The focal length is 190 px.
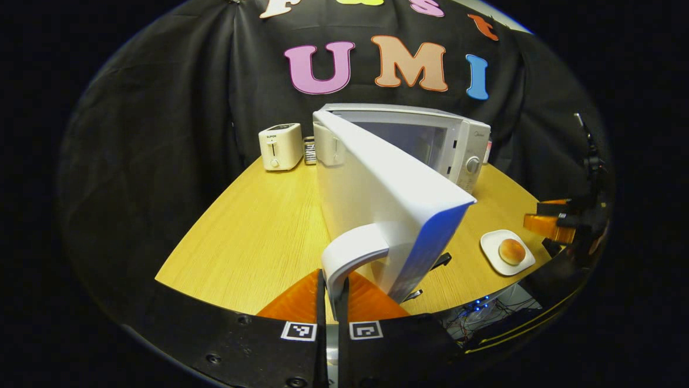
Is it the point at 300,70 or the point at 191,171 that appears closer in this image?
the point at 191,171

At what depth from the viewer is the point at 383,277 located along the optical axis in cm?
10.9

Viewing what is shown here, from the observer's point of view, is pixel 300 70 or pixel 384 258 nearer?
pixel 384 258

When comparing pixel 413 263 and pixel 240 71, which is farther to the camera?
pixel 240 71

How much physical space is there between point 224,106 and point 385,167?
897 millimetres

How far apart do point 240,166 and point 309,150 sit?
16.23 inches

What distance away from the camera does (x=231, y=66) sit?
1.840 feet

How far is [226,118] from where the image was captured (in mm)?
682

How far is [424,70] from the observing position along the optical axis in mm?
597

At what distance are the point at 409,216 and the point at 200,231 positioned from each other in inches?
18.09

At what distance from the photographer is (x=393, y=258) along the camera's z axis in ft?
0.314

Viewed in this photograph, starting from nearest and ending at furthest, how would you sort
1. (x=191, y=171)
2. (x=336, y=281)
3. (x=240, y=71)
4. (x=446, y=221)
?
(x=446, y=221) → (x=336, y=281) → (x=191, y=171) → (x=240, y=71)

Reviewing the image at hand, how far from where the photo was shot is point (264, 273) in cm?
26.5

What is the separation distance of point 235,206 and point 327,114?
0.360 metres

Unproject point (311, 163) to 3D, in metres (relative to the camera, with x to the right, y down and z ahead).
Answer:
(-0.124, -0.133, 0.693)

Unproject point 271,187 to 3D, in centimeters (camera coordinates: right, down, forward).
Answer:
(-22.0, -2.3, 53.9)

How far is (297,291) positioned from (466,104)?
1010 mm

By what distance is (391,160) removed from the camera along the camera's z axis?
11.1 cm

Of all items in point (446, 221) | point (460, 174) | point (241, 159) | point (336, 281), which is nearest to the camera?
point (446, 221)

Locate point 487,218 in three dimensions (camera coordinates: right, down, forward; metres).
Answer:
(0.379, 0.073, 0.385)

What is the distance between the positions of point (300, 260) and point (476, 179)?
47.5 centimetres

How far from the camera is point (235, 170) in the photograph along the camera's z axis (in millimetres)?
806

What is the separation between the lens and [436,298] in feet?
0.728
